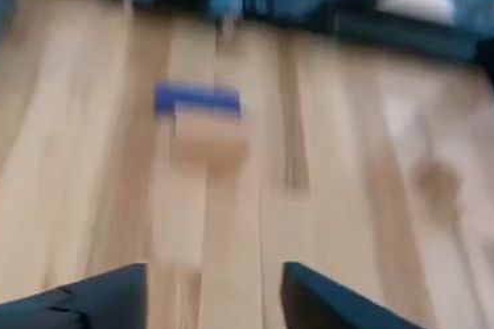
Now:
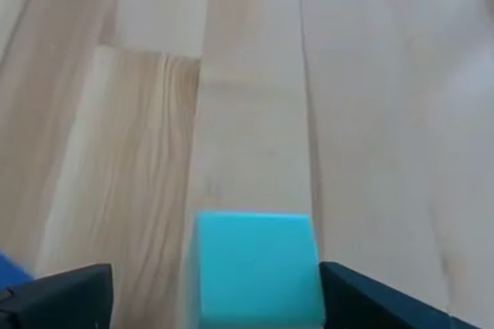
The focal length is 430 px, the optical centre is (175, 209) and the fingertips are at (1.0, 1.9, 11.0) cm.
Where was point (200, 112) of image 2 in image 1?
[201, 309]
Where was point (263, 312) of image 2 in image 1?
out of view
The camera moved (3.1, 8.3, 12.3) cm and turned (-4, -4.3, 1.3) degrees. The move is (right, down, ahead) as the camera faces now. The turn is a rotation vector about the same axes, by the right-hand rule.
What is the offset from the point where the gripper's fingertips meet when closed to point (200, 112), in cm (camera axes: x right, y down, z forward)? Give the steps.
Same point in image 1: (201, 309)
Lens distortion: small
Corrected for the turn = (201, 309) rotated by (4, 4.3, -1.3) degrees = (235, 277)
Shift in y = 277 - 112 = 165 px
Pixels from centre = 277 - 209 = 68 px
Depth = (focal length * move down - pixels from centre * move ahead) / shift = (430 * 8.3 - 68 * 12.3) / 165 = (3569 - 836.4) / 165 = 2732.6 / 165 = 16.6 cm
Right of the camera = (x - centre x) * depth / focal length = (200 - 175) * 16.6 / 430 = 1.0 cm
Down from the camera = (y - centre y) * depth / focal length = (112 - 209) * 16.6 / 430 = -3.7 cm
From the fingertips = (right, down, depth) - fingertips = (1.0, -3.7, 16.6) - (1.0, 1.9, 11.0) = (0.0, -5.6, 5.6) cm
Between the fingers? no
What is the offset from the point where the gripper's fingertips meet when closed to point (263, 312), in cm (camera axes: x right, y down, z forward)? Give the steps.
Same point in image 1: out of view, so can't triangulate
Depth: about 10.1 cm
Right of the camera = (x - centre x) * depth / focal length = (263 - 175) * 10.1 / 430 = 2.1 cm
Down from the camera = (y - centre y) * depth / focal length = (312 - 209) * 10.1 / 430 = 2.4 cm
From the fingertips = (right, down, depth) - fingertips = (2.1, 2.4, 10.1) - (1.0, 1.9, 11.0) = (1.1, 0.5, -0.9) cm
Between the fingers? yes
